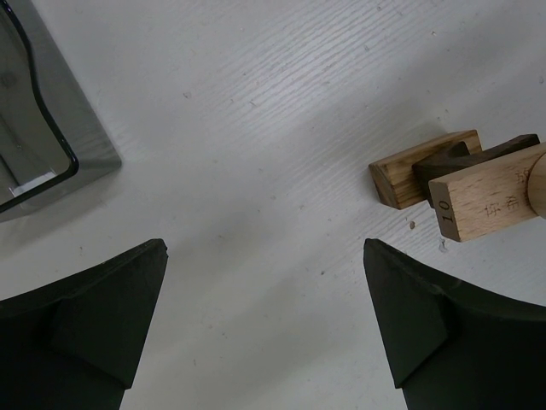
Input: Of the point at <26, 338> and the point at <230, 370>, is the latter farther from the camera?
Options: Yes | No
Output: Yes
Input: depth of the point at <416, 61>
Options: 8.5 inches | 14.7 inches
Output: 8.5 inches
Input: Checking: how far is the point at <303, 79> from my camera right now?
Options: 8.4 inches | 4.0 inches
Output: 8.4 inches
Input: Where along the depth axis is the point at <520, 79>, counting from the camera?
Options: 8.7 inches | 2.5 inches | 4.6 inches
Output: 8.7 inches
Input: depth of the point at <232, 342>
Options: 9.2 inches | 5.2 inches
Output: 9.2 inches
Input: Measure the point at <230, 370> to the point at <520, 79>, straight line.
Options: 5.2 inches | 7.6 inches | 11.1 inches
Output: 11.1 inches
